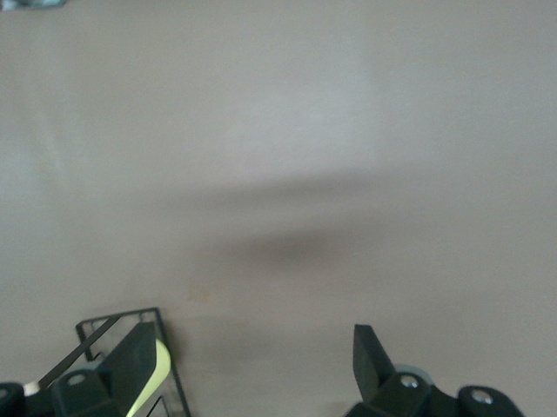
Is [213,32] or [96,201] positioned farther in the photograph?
[96,201]

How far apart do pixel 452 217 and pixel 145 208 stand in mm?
425

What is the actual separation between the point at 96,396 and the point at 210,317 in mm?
418

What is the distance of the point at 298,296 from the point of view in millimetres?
486

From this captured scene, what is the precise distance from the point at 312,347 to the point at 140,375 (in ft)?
1.323

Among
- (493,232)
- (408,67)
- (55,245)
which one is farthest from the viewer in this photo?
(55,245)

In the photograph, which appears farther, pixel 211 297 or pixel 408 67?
pixel 211 297

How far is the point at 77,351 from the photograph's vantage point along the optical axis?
40.5 centimetres

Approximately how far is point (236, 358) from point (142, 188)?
0.949ft

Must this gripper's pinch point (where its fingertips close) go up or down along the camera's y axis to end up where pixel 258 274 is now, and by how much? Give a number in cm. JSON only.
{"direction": "down", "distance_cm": 3.3}

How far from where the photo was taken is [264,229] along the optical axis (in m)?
0.472

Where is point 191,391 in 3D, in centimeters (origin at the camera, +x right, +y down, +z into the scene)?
(-14.0, 28.6, 52.5)

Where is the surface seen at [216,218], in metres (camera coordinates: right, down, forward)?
(-0.090, 0.012, 0.474)

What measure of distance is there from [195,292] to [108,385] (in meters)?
0.394

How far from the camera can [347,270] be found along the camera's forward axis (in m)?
0.475

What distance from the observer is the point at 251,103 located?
444 mm

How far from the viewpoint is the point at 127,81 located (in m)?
0.449

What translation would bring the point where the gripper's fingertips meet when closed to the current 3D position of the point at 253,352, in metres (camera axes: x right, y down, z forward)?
(-0.030, 0.155, 0.342)

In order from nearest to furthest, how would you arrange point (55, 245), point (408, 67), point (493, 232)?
point (408, 67) < point (493, 232) < point (55, 245)

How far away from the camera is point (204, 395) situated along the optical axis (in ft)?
1.722

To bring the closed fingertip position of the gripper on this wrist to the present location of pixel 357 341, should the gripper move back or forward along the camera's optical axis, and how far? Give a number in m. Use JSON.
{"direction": "back", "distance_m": 0.024}

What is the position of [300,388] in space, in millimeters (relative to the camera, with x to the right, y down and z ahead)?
(31, 274, 512)

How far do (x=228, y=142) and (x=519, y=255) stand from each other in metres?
0.425

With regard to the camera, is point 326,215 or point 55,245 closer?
point 326,215

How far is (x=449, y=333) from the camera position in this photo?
18.94 inches

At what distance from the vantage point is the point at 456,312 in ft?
1.558

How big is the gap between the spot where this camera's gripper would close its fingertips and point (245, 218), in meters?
0.314
